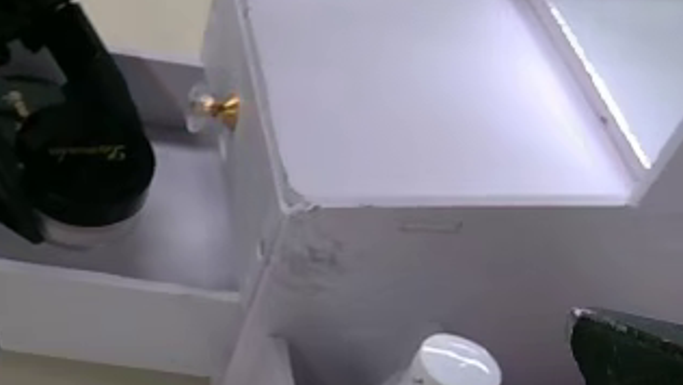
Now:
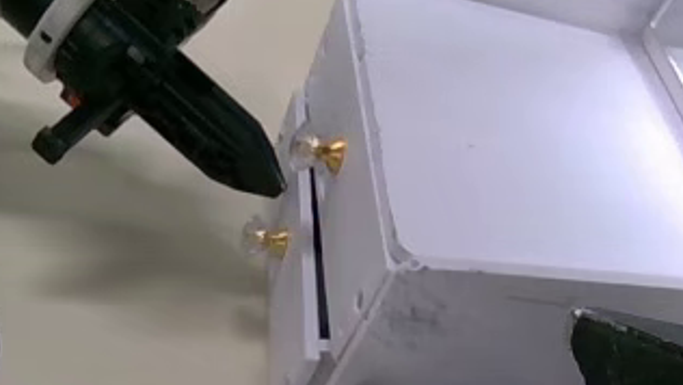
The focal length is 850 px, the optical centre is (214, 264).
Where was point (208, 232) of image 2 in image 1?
hidden
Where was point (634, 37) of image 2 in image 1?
out of view
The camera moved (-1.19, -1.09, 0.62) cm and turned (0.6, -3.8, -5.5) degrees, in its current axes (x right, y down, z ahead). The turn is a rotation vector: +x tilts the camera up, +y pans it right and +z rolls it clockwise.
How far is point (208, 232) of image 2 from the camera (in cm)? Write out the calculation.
Match in image 1: hidden, so can't triangulate
Estimated depth ~ 39.0 cm
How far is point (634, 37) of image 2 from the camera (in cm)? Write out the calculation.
Match in image 1: out of view, so can't triangulate
Estimated depth ~ 35.1 cm
